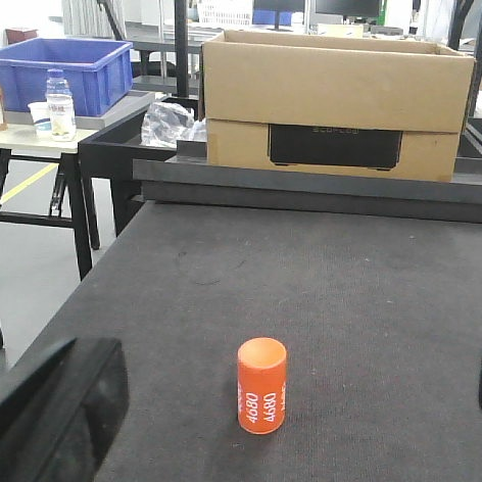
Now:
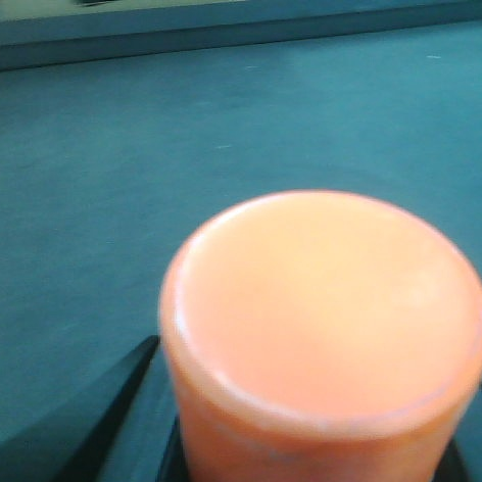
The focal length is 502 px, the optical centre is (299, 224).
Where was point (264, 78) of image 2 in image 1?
[426, 248]
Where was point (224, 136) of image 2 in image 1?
[387, 291]
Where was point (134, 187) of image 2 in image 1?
[301, 320]
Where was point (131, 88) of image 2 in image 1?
[302, 236]
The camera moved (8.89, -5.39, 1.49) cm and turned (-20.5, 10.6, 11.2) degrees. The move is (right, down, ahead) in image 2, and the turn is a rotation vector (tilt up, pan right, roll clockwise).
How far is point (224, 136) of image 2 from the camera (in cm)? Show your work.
In image 1: (387, 291)
Lens distortion: small
Corrected for the turn = (387, 291) rotated by (20.5, -10.6, -11.2) degrees = (287, 101)
Parallax in x = 287 − 224 = 63 px
Pixels from centre = 287 − 299 = -12 px
Depth = (focal length × move right − pixels from centre × move ahead) / parallax = (502 × 8.89 − (-12) × 1.49) / 63 = (4462.78 − (-17.88)) / 63 = 4480.66 / 63 = 71.1 cm
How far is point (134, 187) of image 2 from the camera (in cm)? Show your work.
In image 1: (301, 320)
Lens distortion: small
Corrected for the turn = (301, 320) rotated by (20.5, -10.6, -11.2) degrees = (208, 146)
Parallax in x = 208 − 134 = 74 px
Pixels from centre = 208 − 299 = -91 px
Depth = (focal length × move right − pixels from centre × move ahead) / parallax = (502 × 8.89 − (-91) × 1.49) / 74 = (4462.78 − (-135.59)) / 74 = 4598.37 / 74 = 62.1 cm
